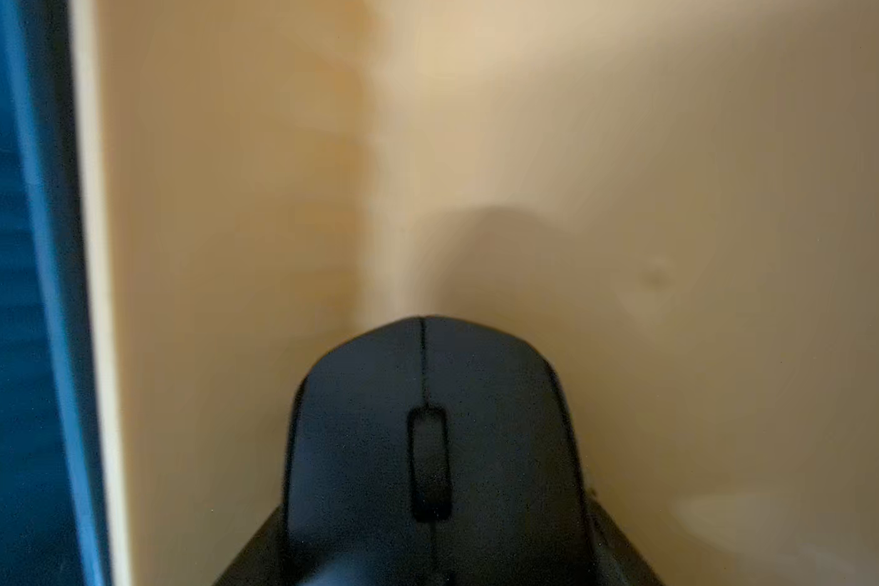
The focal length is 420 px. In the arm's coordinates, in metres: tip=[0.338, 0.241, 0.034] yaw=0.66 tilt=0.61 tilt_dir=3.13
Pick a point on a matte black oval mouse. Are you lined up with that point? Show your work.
Matte black oval mouse: at (429, 452)
Where the gripper would land if it went straight down: (434, 526)
Error right in the picture ≈ 0.008 m
Error up in the picture ≈ 0.024 m
Picture right, in the arm's axes = (cos(yaw), sin(yaw)) = (cos(0.66), sin(0.66)) = (0.790, 0.613)
Picture up, in the arm's axes = (-sin(yaw), cos(yaw)) = (-0.613, 0.790)
Move = error right · picture right + error up · picture up = 0.008 · (0.790, 0.613) + 0.024 · (-0.613, 0.790) = (-0.008, 0.024) m
Target = tip + move = (0.338, 0.241) + (-0.008, 0.024) = (0.330, 0.265) m
Distance to move = √((-0.008)² + 0.024²) = 0.025 m
Lined up (within 0.02 m)? 0.025 ≥ 0.02, so no
